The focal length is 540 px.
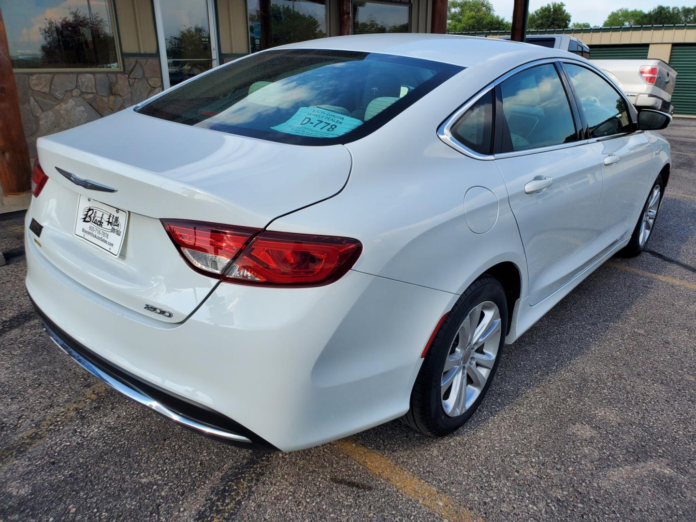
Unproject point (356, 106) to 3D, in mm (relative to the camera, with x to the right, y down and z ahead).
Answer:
(34, -628, 2195)

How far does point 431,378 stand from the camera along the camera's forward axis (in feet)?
6.72

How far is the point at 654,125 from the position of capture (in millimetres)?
3900

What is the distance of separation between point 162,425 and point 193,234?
45.8 inches

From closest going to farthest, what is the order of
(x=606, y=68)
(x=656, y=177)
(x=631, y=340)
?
(x=631, y=340) < (x=656, y=177) < (x=606, y=68)

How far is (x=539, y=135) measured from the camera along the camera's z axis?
2764mm

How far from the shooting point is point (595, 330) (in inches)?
135

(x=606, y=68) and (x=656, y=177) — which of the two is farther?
(x=606, y=68)

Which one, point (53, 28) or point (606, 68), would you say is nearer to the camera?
point (53, 28)

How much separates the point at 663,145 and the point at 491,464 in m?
3.47

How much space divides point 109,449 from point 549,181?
2.28 metres

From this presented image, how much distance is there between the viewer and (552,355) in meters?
3.13

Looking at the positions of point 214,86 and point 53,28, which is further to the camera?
point 53,28

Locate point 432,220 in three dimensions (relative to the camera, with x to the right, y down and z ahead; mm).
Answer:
(296, -143, 1897)

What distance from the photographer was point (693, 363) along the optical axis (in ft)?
10.1

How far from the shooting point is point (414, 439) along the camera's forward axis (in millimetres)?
2385

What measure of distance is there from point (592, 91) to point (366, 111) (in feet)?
6.65

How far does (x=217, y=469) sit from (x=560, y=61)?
2767 millimetres

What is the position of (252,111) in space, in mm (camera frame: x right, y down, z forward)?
(-399, -622, 2250)

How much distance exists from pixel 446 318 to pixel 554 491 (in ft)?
2.69

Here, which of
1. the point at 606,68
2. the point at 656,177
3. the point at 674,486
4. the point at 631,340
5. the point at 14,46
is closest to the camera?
the point at 674,486

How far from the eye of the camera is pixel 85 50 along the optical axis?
24.7 ft

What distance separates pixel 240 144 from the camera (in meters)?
1.92
